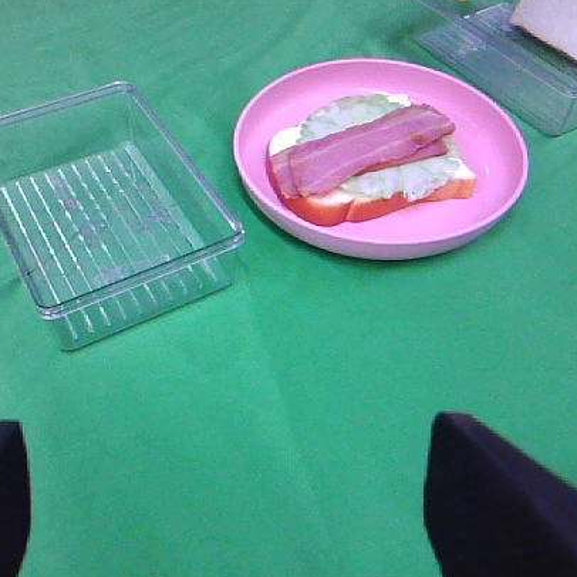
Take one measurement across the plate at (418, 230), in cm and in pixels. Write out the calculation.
Real size ≈ 20.8 cm
Edge pixels: (235, 159), (527, 159)
Apparent size = 527 - 235 = 292 px
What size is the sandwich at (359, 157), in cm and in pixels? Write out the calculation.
Real size ≈ 14.1 cm
Edge pixels: (271, 178), (452, 136)
Apparent size = sqrt((452 - 271)^2 + (178 - 136)^2) = 186 px
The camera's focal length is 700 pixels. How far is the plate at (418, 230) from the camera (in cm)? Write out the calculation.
Depth = focal length * real size / apparent size = 700 * 20.8 / 292 = 49.9 cm
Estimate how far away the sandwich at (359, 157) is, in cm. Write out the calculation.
Depth = focal length * real size / apparent size = 700 * 14.1 / 186 = 53.1 cm
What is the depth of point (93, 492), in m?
0.375
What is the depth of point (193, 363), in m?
0.427
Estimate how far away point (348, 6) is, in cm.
70.2
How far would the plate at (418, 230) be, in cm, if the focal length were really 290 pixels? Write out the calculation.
Depth = focal length * real size / apparent size = 290 * 20.8 / 292 = 20.7 cm
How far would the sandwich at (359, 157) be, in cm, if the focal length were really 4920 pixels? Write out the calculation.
Depth = focal length * real size / apparent size = 4920 * 14.1 / 186 = 373.0 cm
